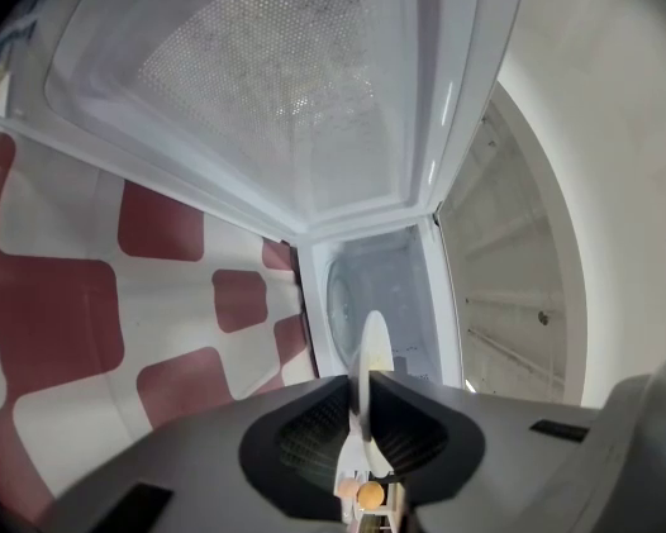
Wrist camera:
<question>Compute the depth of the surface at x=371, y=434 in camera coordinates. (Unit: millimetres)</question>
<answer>85 millimetres.</answer>
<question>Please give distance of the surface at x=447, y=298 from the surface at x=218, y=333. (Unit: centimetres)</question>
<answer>29.6 centimetres.</answer>
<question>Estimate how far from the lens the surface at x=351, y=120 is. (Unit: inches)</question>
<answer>4.4 inches.</answer>
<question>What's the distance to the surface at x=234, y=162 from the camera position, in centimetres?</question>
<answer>13.2 centimetres.</answer>
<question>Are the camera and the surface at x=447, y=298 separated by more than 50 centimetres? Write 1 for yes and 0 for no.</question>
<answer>0</answer>
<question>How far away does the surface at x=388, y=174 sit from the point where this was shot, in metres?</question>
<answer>0.173 metres.</answer>
